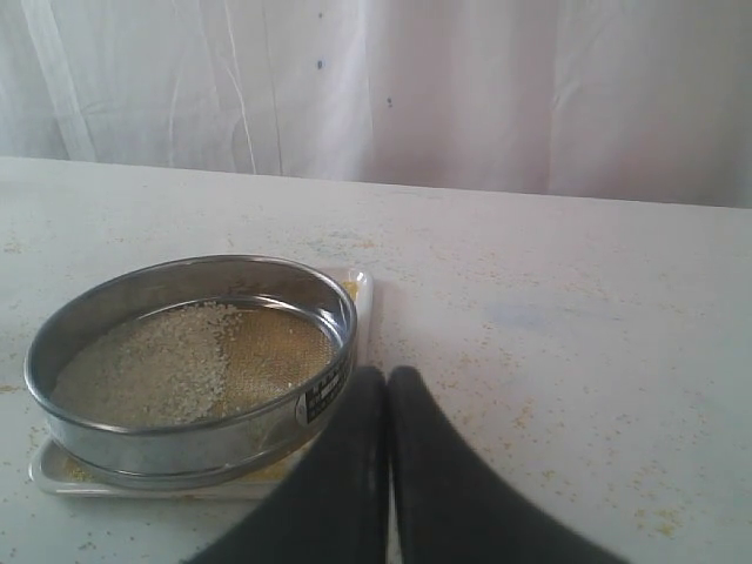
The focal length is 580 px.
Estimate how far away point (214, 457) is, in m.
0.309
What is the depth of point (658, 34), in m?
0.672
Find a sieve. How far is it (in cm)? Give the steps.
Location: (217, 449)
Edges: (46, 416), (357, 323)
Apparent span = √((357 − 46)² + (416 − 323)²) = 325 px
True span ≈ 18.5 cm
Depth = focal length × true span ÷ apparent span = 580 × 18.5 ÷ 325 = 33.0 cm
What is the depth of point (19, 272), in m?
0.583
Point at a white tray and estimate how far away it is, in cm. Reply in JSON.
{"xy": [51, 472], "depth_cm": 34.8}
